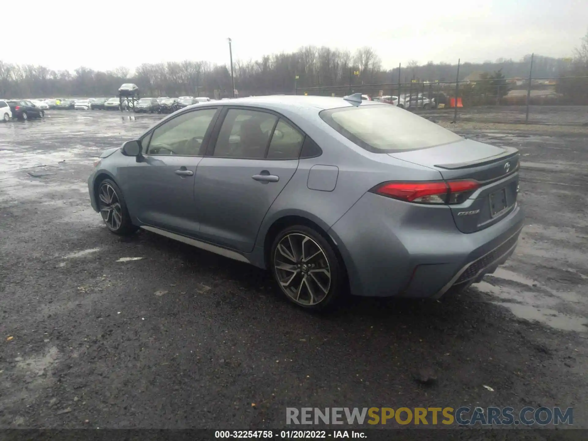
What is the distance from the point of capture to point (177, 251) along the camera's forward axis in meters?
5.03

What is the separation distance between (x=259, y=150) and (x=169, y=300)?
4.94 feet

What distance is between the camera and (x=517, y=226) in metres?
3.49

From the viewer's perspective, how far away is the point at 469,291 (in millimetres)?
3916

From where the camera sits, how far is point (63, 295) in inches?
155

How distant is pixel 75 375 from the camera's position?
2803 mm

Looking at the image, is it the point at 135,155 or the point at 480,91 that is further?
the point at 480,91

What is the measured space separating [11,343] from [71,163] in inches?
397

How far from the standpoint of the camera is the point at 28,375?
2.82m

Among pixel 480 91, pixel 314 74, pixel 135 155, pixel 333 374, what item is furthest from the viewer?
pixel 314 74

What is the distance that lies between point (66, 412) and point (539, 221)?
580 centimetres

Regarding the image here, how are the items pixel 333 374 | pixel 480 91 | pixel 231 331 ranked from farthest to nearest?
1. pixel 480 91
2. pixel 231 331
3. pixel 333 374

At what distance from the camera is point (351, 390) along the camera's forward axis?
2.63 metres

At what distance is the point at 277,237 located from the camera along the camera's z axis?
358 cm

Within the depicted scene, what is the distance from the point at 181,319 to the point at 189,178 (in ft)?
4.61

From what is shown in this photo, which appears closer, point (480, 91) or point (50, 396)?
point (50, 396)

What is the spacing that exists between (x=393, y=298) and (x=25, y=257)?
156 inches

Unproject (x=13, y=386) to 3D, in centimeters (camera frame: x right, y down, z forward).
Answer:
(-172, 102, 271)

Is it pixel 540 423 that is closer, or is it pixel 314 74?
pixel 540 423

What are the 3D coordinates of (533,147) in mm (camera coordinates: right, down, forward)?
(7434, -2269, 13719)

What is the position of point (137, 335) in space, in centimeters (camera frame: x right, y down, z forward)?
(-115, 85, 326)

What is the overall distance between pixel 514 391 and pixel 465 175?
53.5 inches

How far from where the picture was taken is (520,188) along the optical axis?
7.76 metres
